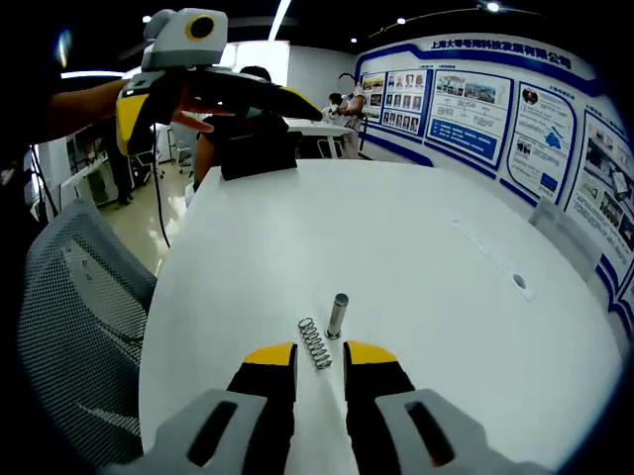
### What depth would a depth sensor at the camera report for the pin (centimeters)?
16.7 centimetres

